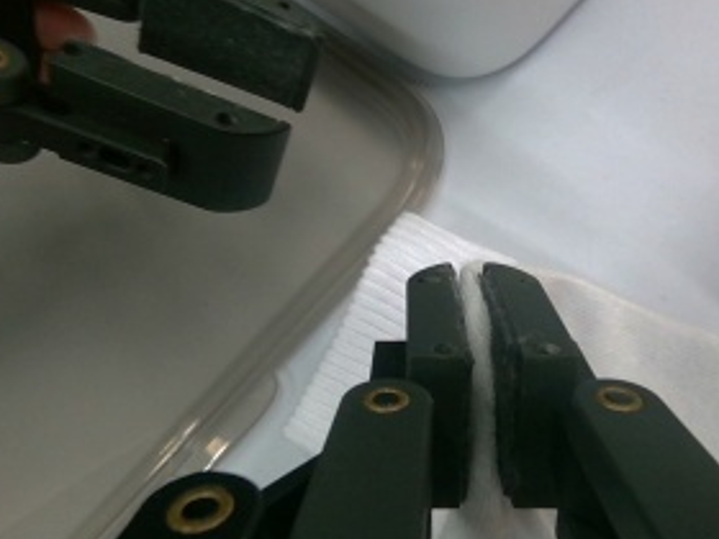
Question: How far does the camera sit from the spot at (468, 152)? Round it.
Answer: 17 centimeters

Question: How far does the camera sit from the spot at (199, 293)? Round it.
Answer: 20 centimeters

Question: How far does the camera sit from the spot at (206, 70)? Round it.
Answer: 14 centimeters

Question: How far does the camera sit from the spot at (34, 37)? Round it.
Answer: 14 centimeters

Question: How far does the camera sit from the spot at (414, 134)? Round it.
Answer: 18 centimeters

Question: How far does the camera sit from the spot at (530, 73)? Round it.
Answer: 17 centimeters

